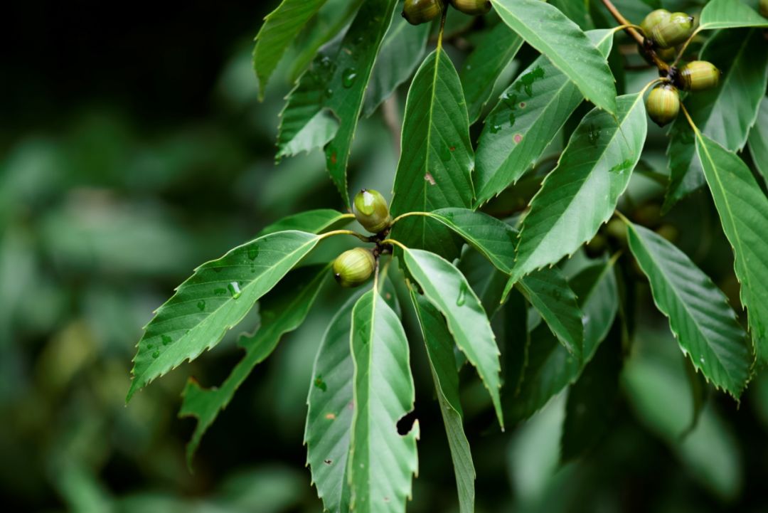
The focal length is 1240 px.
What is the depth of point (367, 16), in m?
0.50
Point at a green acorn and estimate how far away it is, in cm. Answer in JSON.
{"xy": [673, 30], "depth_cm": 48.4}
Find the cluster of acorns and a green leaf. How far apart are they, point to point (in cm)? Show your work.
Cluster of acorns: at (678, 78), depth ≈ 48.6 cm
Green leaf: at (433, 155), depth ≈ 46.7 cm
Offset in the image plane ≈ 10.2 cm
Depth offset = 48.6 - 46.7 = 1.9 cm
Total distance = √(offset in the image plane² + depth offset²) = √(10.2² + 1.9²) = 10.4 cm
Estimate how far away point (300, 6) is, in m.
0.47
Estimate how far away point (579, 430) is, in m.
0.59
